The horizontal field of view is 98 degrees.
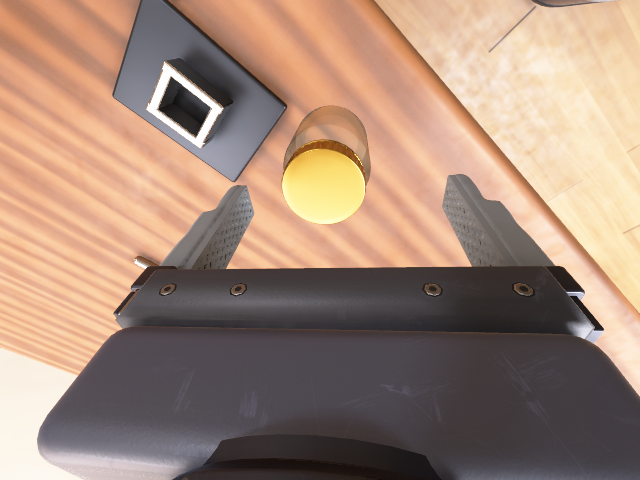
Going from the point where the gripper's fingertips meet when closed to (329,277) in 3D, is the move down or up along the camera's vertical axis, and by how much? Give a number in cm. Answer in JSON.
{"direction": "down", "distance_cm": 3.6}

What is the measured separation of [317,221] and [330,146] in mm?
55

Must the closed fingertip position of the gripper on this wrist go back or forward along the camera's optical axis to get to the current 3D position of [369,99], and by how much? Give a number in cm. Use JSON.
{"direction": "forward", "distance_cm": 8.3}

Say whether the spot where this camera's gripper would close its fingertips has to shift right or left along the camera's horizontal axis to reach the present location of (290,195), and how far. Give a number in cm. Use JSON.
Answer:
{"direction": "left", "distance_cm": 3.4}

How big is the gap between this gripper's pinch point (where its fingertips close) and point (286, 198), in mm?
52

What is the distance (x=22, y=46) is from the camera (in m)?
0.244

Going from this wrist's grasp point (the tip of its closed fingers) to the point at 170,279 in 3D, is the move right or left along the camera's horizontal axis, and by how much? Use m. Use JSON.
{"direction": "left", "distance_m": 0.057}

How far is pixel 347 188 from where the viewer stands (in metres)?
0.188

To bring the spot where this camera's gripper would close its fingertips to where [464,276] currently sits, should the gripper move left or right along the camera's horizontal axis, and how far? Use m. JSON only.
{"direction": "right", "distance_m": 0.024}

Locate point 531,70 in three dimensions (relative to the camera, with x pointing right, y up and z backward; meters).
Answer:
(0.661, 0.530, -0.875)

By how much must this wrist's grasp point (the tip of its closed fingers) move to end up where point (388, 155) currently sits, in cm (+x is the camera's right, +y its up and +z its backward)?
(5.3, 5.7, -11.1)

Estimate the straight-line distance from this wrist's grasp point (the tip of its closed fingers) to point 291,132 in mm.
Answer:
138

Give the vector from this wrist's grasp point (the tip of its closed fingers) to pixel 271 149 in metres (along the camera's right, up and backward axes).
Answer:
(-0.062, 0.065, -0.118)

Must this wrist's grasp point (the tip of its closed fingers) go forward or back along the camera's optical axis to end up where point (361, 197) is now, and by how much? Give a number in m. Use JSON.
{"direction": "forward", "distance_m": 0.030}

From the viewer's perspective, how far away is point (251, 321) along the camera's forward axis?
67 mm

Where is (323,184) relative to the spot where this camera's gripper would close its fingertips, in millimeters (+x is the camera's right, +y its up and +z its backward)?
(-11, 12, -27)

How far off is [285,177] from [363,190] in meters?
0.053

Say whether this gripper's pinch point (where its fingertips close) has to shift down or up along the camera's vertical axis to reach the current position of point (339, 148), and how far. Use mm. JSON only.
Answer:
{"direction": "up", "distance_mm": 32}

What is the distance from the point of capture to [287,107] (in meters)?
0.255

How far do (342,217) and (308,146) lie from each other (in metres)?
0.054
